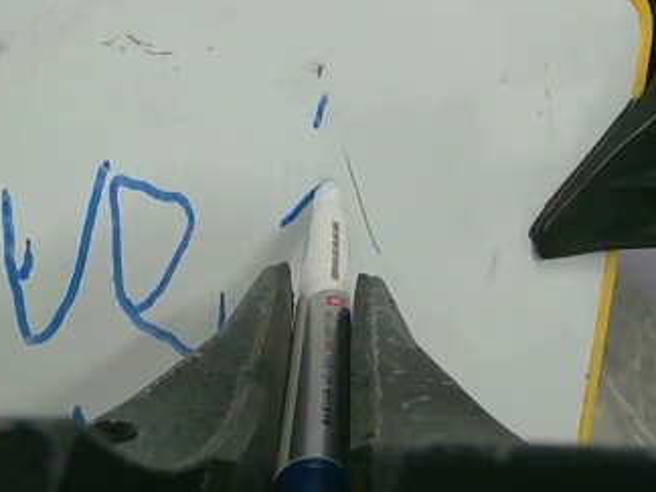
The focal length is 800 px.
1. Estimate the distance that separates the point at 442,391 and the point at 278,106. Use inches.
Just about 5.1 inches.
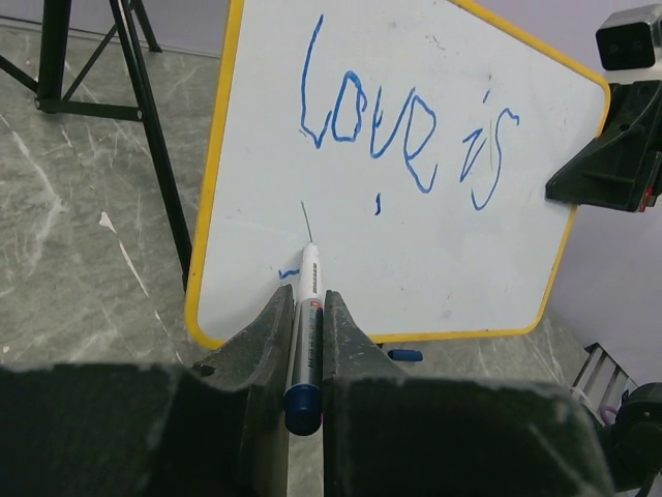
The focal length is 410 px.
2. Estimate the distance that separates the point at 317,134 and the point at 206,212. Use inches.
Just about 2.7 inches.
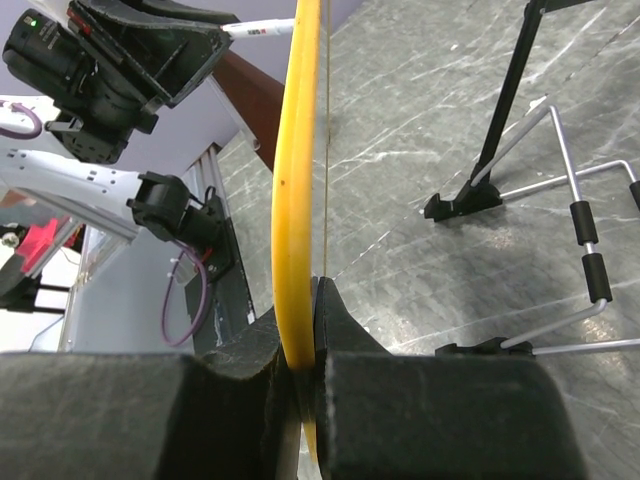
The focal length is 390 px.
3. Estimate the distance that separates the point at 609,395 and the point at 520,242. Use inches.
Just about 5.4 inches.
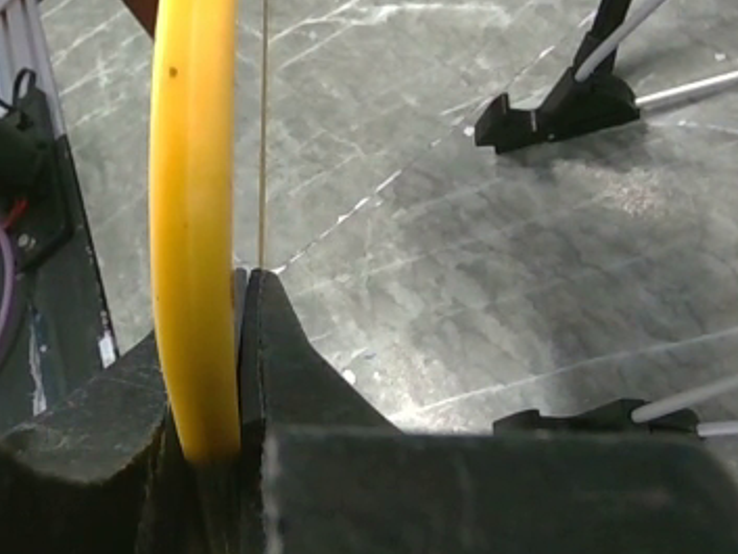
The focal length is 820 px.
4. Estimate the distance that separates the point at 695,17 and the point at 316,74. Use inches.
Just about 8.8 inches.
